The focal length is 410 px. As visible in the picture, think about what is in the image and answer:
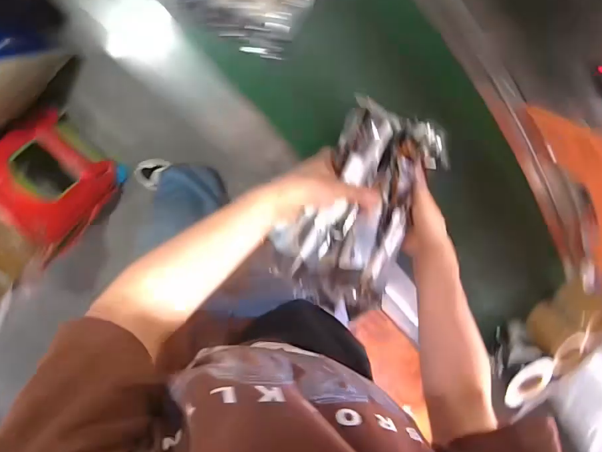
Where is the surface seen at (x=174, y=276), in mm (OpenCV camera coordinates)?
(-117, 48, 365)

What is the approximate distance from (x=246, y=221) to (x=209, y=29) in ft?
0.920

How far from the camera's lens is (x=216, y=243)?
40.4cm

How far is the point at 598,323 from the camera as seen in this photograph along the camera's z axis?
0.737m

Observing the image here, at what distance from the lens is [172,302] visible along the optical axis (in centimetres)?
34.7

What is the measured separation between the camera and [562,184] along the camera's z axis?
714mm

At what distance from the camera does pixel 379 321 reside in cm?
79.5

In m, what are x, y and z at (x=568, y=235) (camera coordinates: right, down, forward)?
(0.610, 0.024, 0.785)

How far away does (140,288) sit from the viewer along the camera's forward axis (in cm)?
33.8

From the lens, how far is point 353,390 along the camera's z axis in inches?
11.23

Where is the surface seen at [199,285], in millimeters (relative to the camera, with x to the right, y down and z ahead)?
(-95, 56, 374)

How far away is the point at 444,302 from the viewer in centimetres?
47.9

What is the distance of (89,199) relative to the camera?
1.002 metres
